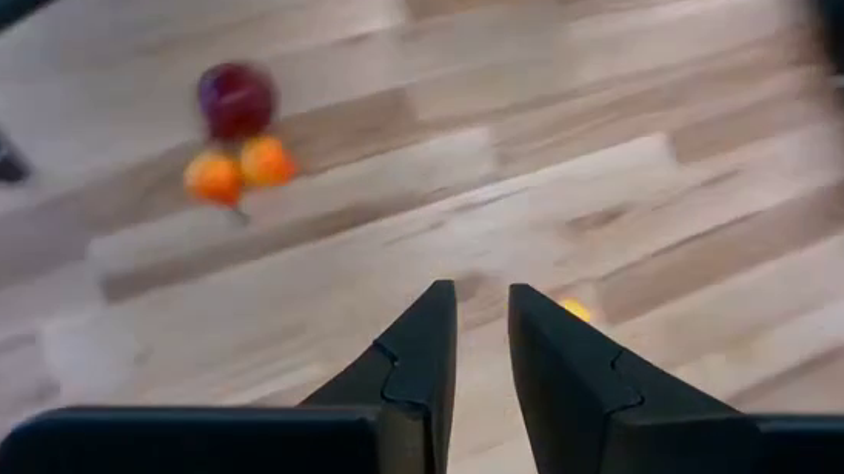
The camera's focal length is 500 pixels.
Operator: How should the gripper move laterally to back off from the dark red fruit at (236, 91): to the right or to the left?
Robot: Right
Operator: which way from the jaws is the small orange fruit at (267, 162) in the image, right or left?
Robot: Left
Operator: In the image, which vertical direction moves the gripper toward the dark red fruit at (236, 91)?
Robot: Up
